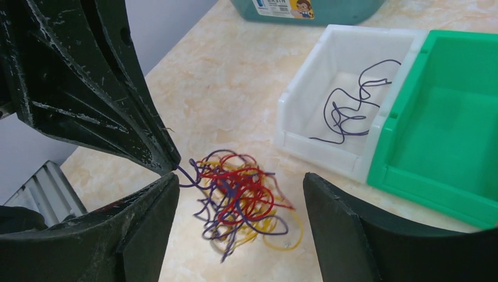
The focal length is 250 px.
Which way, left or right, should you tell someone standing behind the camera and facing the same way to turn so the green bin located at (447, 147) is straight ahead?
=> right
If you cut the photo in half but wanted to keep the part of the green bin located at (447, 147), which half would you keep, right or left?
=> right
